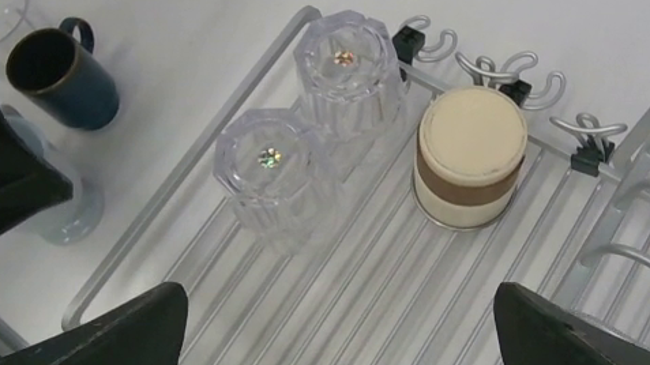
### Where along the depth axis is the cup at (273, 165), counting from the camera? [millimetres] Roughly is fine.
327 mm

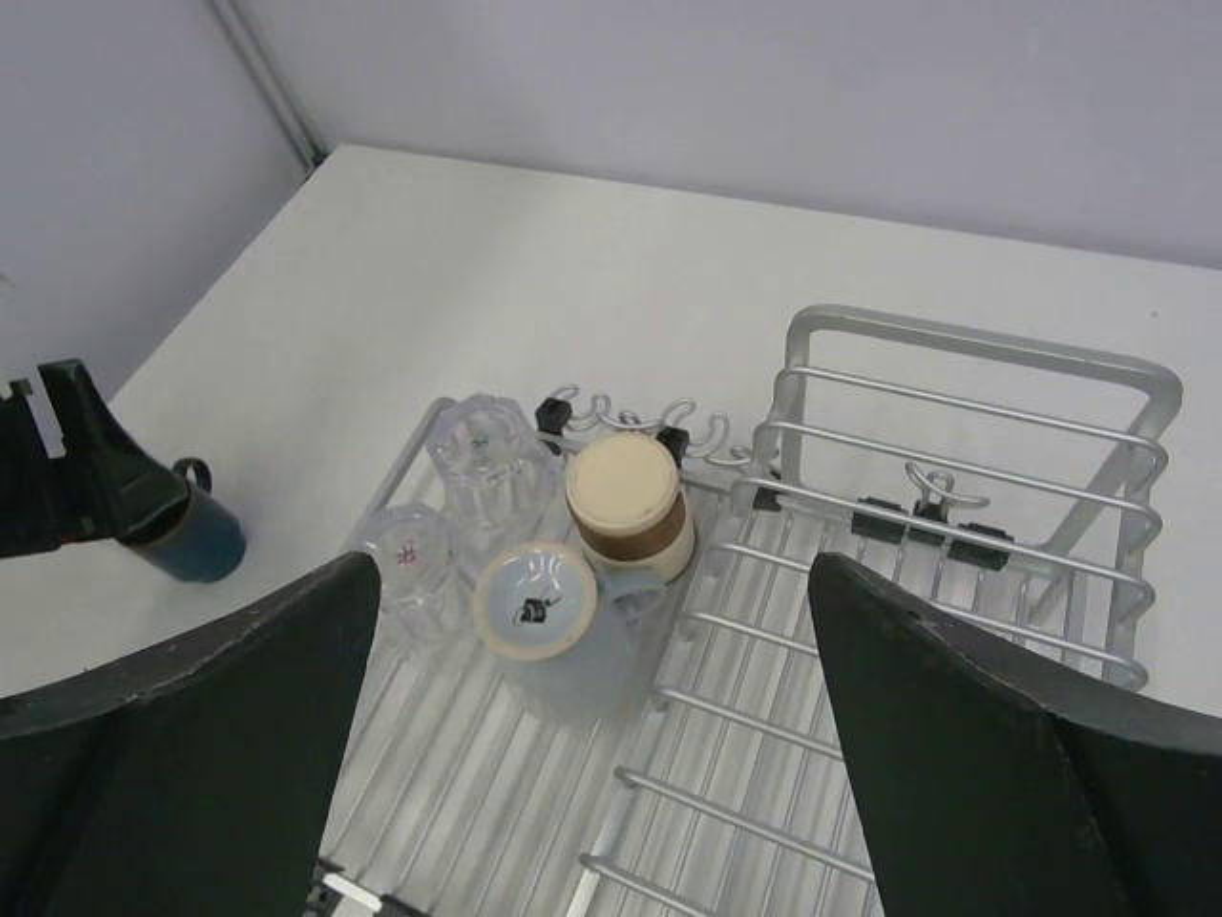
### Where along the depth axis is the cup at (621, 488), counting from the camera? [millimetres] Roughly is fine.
424 mm

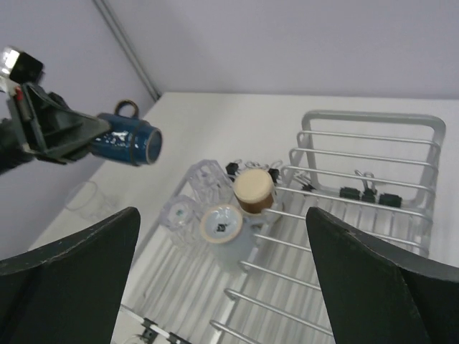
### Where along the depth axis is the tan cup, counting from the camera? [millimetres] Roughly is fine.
451 mm

